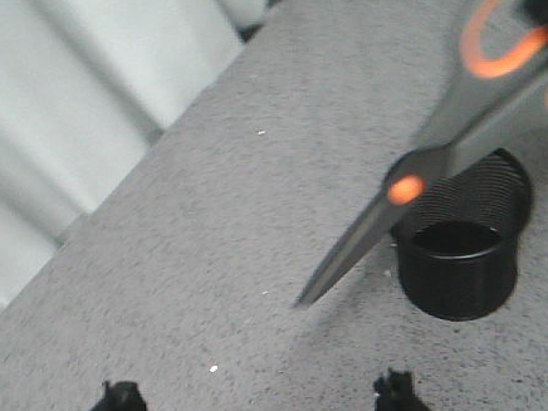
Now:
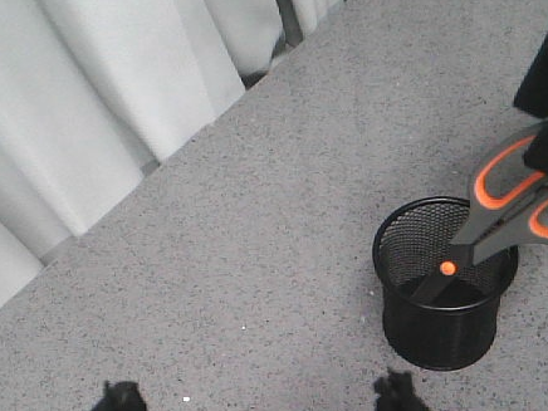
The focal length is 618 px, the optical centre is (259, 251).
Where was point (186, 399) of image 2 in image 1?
[214, 368]
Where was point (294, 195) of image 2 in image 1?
[306, 150]
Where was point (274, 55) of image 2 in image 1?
[269, 5]
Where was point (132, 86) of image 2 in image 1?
[127, 51]
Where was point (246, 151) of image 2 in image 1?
[252, 109]
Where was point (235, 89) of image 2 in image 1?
[231, 46]
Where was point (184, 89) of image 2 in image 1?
[181, 50]
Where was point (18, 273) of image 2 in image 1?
[34, 256]
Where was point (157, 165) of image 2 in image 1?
[160, 134]
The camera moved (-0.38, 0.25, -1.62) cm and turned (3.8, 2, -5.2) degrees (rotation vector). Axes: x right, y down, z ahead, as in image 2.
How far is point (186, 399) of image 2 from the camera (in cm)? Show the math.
Match in image 1: (214, 368)
Lens distortion: small
Corrected for the turn = (214, 368) rotated by (-3.8, -2, 5.2) degrees = (179, 406)
Shift in x = 179 − 186 = -7 px, too small to triangulate
Depth by eye ≈ 47.7 cm
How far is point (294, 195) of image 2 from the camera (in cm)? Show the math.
Match in image 1: (306, 150)
Lens distortion: small
Corrected for the turn = (306, 150) rotated by (-3.8, -2, 5.2) degrees = (291, 195)
Shift in x = 291 − 294 = -3 px, too small to triangulate
Depth by eye ≈ 57.6 cm
